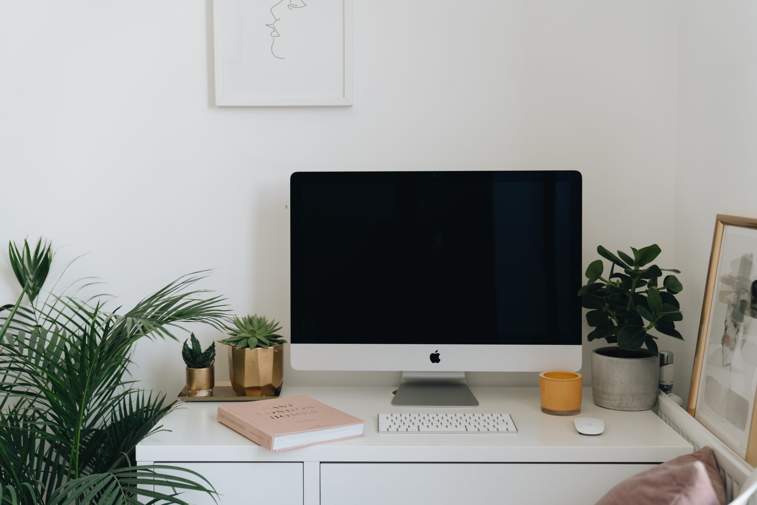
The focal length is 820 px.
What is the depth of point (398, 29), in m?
1.985
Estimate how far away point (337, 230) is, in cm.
186.1
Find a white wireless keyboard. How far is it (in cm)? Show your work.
Location: (445, 422)
Edge pixels: (378, 422), (515, 425)
Size in pixels = sqrt((515 - 378)^2 + (425 - 422)^2) = 137 px
Actual size: about 27.8 cm
Depth = focal length * actual size / size in pixels = 820 * 27.8 / 137 = 166.4 cm
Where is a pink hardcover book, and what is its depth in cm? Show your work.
Location: (289, 422)
Edge pixels: (216, 417), (362, 428)
Size in pixels = sqrt((362 - 216)^2 + (428 - 417)^2) = 146 px
Actual size: about 29.1 cm
Depth = focal length * actual size / size in pixels = 820 * 29.1 / 146 = 163.4 cm
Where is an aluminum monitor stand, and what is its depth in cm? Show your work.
Location: (434, 390)
Edge pixels: (397, 390), (472, 392)
Size in pixels = sqrt((472 - 397)^2 + (392 - 390)^2) = 75 px
Actual size: about 17.4 cm
Depth = focal length * actual size / size in pixels = 820 * 17.4 / 75 = 190.2 cm
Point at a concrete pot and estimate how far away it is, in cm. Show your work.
Location: (624, 379)
Edge pixels: (591, 368), (656, 390)
Size in pixels = sqrt((656 - 591)^2 + (390 - 368)^2) = 69 px
Actual size: about 15.0 cm
Depth = focal length * actual size / size in pixels = 820 * 15.0 / 69 = 178.3 cm
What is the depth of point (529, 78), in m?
1.986
